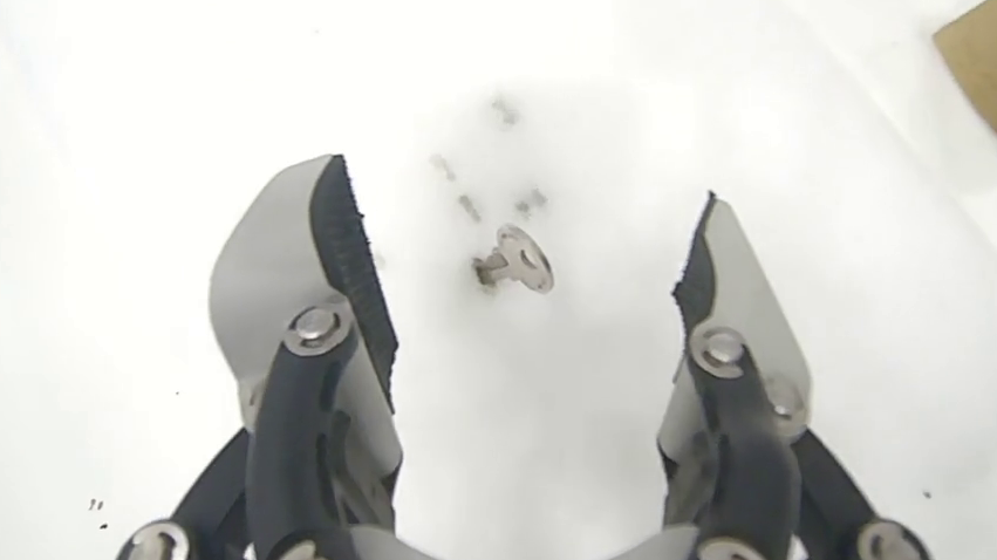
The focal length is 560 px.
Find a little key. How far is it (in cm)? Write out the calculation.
Pixel: (514, 258)
Opposite edges: (493, 250), (545, 293)
Span in the image = √((545 - 493)² + (293 - 250)²) = 67 px
Physical span ≈ 1.9 cm
Distance = focal length · physical span / span in the image = 560 · 1.9 / 67 = 15.9 cm
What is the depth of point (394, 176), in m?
0.170
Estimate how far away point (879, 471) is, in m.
0.145
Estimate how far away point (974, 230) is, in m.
0.144
